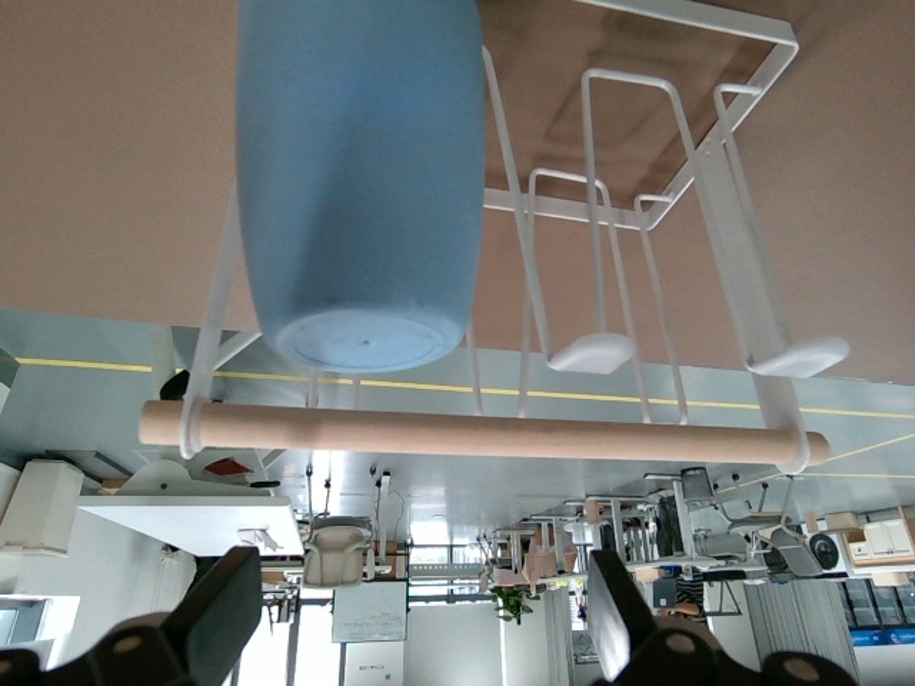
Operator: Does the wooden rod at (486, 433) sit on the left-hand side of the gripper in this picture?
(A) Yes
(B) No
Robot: B
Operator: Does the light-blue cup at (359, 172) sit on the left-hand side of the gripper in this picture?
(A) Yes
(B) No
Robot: A
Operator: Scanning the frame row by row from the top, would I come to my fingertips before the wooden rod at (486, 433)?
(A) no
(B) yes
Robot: A
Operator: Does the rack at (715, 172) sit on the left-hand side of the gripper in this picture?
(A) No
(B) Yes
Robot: A
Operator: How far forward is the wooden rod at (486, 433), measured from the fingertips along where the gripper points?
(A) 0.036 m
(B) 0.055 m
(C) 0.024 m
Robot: A
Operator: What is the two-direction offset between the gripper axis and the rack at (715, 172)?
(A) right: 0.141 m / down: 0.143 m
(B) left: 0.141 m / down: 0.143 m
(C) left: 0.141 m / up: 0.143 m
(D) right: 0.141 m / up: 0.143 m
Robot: D
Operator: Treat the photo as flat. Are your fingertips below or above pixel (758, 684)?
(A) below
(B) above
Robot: B
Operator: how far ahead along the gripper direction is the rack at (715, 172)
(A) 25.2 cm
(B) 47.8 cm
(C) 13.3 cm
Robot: C
